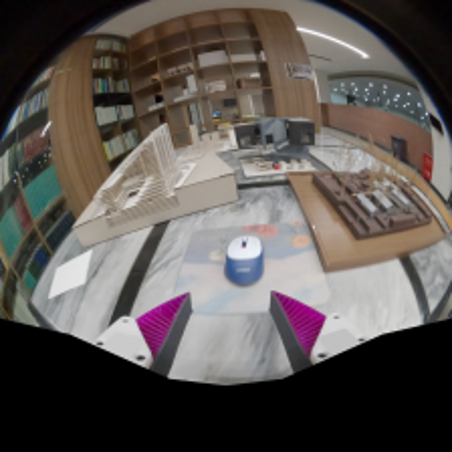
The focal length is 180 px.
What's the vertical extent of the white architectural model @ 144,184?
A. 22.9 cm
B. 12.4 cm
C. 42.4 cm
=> A
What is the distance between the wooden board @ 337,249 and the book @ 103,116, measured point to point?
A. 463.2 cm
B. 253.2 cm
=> B
